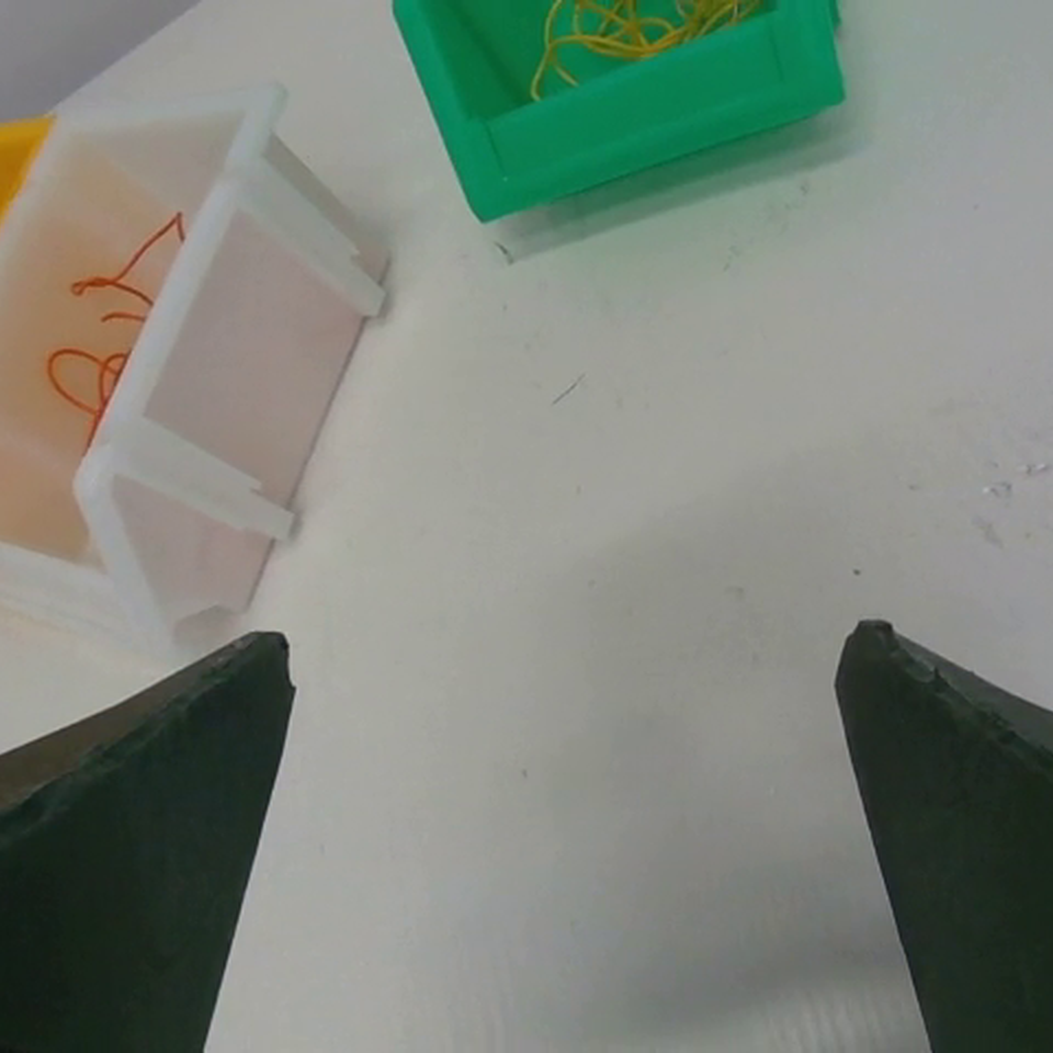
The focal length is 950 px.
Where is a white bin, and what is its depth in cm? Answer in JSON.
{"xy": [108, 527], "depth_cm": 27.3}
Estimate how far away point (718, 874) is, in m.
0.229
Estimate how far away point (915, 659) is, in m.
0.124
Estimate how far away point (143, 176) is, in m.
0.353
